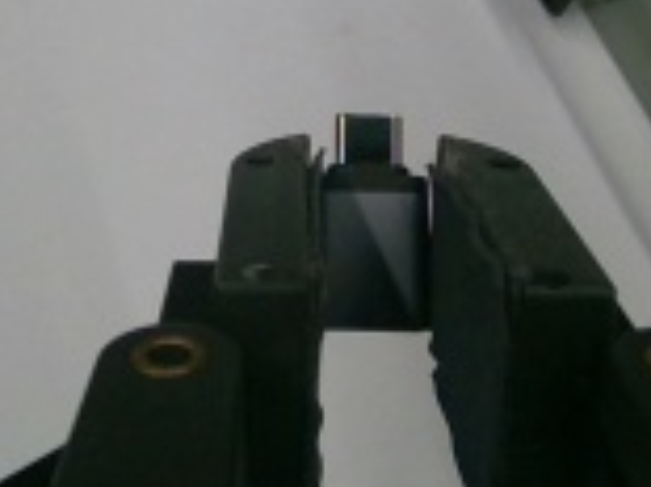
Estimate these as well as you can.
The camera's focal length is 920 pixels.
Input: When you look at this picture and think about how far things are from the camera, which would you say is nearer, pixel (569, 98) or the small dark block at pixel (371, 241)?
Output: The small dark block at pixel (371, 241) is closer.
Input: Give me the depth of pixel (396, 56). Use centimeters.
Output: Depth: 23cm.
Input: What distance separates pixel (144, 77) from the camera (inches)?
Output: I'd say 9in.
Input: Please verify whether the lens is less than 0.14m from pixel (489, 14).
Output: No
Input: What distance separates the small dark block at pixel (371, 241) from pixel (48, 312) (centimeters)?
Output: About 13cm, straight-line.
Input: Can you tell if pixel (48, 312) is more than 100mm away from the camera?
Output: Yes
